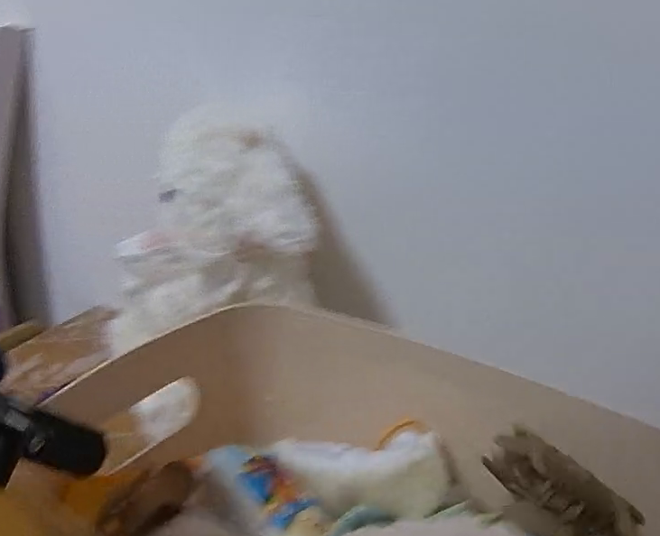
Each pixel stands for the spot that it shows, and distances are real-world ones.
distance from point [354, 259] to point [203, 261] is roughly 4.8 in
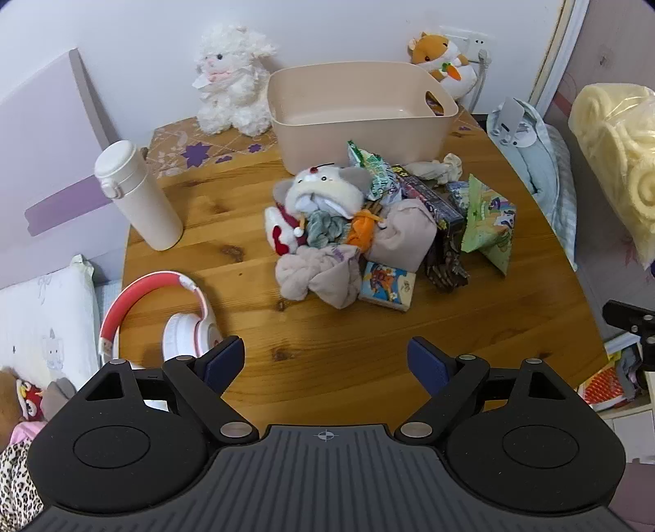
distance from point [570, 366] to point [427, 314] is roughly 10.4 in
